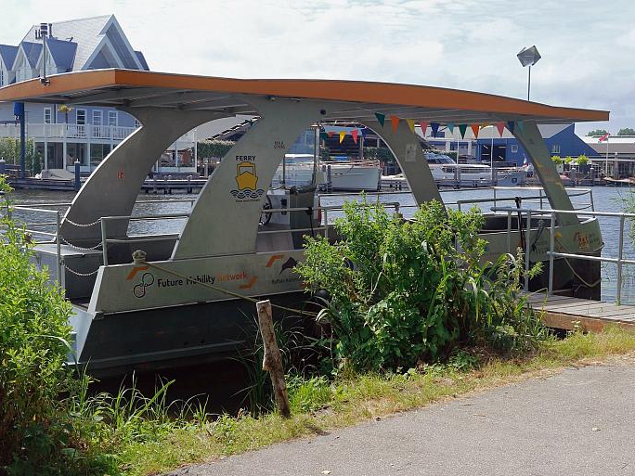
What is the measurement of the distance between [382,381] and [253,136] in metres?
3.94

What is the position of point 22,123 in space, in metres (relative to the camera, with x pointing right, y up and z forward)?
(-18.60, 7.21, 52.19)

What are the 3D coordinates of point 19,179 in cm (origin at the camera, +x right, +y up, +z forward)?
(-1889, 370, 5235)

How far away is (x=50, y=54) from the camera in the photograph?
181ft

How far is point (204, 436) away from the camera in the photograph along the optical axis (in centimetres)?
609

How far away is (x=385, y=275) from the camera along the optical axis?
8322 mm

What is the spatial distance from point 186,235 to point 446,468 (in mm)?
5257

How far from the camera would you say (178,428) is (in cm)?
677

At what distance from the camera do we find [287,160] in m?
13.4

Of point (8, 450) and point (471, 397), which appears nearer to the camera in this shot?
point (8, 450)

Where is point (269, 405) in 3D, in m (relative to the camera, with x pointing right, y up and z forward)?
(-0.48, -1.70, 8.33)

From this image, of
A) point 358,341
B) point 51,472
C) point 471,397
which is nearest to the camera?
point 51,472

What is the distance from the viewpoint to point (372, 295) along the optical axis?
839 centimetres

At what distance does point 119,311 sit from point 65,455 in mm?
3906

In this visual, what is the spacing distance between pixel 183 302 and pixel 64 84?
2888 mm

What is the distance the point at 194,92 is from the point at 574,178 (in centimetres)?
6054

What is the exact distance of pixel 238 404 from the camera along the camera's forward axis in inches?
381

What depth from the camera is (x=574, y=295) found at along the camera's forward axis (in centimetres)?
1407

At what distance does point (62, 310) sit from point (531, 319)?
5077mm

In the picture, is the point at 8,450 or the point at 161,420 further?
the point at 161,420

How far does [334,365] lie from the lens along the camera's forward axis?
8.46 metres

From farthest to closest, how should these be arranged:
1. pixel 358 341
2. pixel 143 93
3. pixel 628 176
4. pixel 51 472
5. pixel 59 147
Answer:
pixel 628 176 → pixel 59 147 → pixel 143 93 → pixel 358 341 → pixel 51 472
